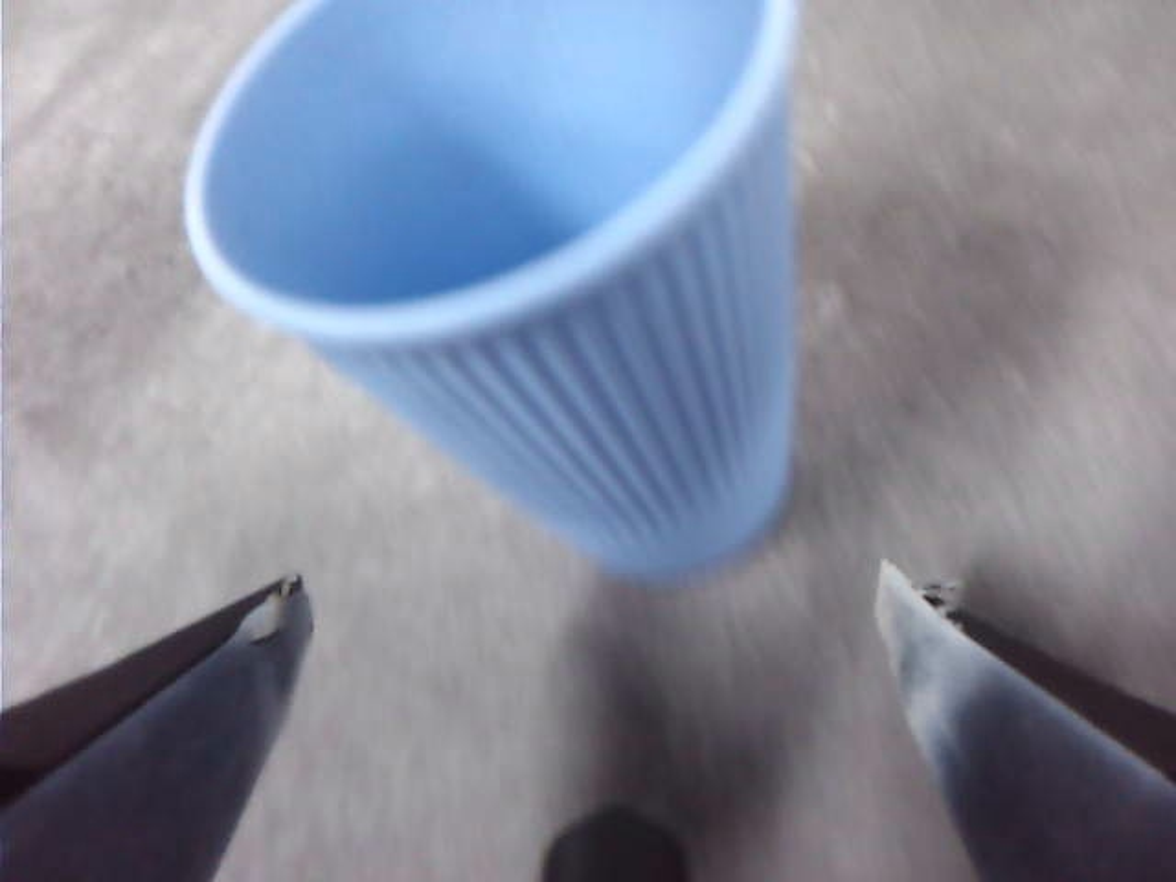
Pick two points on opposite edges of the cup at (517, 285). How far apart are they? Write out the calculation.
Physical size ≈ 7.1 cm
Endpoints: (213, 284), (794, 287)
Size in pixels = √((794 - 213)² + (287 - 284)²) = 581 px
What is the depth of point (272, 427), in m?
0.238
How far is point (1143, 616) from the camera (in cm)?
14.8
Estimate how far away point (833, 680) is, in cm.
15.9
